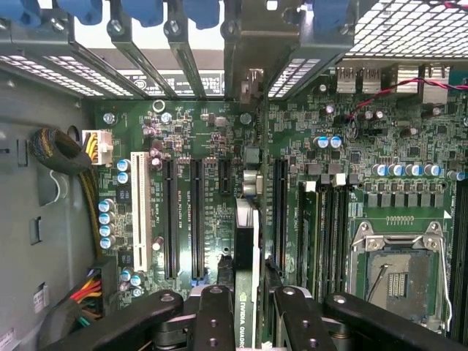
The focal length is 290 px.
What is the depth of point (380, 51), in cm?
16.4
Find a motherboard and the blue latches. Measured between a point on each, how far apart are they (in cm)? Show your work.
Motherboard: at (219, 131), depth ≈ 21.3 cm
Blue latches: at (138, 11), depth ≈ 9.3 cm
Offset in the image plane ≈ 2.9 cm
Depth offset = 21.3 − 9.3 = 12.0 cm
Total distance = √(offset in the image plane² + depth offset²) = √(2.9² + 12.0²) = 12.3 cm
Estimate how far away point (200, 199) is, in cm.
21.6
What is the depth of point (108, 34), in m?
0.102
